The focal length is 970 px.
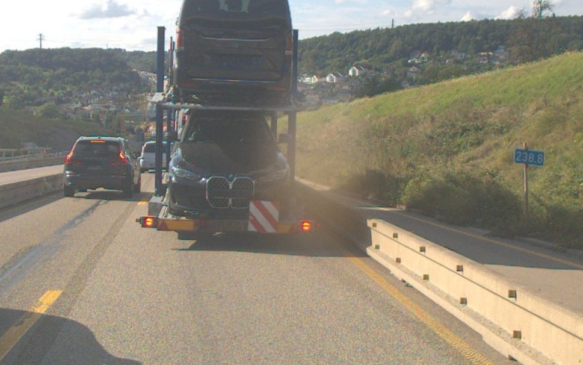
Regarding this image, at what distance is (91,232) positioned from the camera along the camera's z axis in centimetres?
1638

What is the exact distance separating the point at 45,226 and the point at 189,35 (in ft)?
16.5

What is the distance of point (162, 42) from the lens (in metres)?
17.1

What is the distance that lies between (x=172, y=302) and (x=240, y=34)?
5995 mm

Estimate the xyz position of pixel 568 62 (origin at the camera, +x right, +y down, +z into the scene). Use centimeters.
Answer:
(1402, -585, 5070)

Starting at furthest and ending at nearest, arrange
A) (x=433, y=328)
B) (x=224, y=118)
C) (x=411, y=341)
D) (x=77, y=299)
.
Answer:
(x=224, y=118) > (x=77, y=299) > (x=433, y=328) > (x=411, y=341)

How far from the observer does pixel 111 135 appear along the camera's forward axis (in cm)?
2572

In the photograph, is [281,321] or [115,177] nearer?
[281,321]

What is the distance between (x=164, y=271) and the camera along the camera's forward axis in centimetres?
1153

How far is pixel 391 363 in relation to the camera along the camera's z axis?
699 centimetres

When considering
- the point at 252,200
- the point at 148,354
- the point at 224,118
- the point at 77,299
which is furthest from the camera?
the point at 224,118

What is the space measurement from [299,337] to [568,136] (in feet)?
70.9

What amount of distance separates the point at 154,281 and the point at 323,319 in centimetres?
275

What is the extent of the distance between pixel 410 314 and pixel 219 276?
293 centimetres

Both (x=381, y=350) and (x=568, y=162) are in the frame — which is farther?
(x=568, y=162)

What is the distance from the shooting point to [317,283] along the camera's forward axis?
34.6 feet

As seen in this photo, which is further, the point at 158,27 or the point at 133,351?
the point at 158,27

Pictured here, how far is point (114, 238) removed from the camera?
50.4 feet

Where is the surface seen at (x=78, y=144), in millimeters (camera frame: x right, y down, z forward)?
(-5679, -955, 25564)

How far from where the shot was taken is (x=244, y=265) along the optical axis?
1230 centimetres

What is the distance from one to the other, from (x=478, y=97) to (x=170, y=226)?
4504cm

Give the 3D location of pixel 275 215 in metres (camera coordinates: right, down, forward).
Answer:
(-0.23, 0.44, 13.79)

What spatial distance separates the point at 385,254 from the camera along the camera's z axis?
501 inches
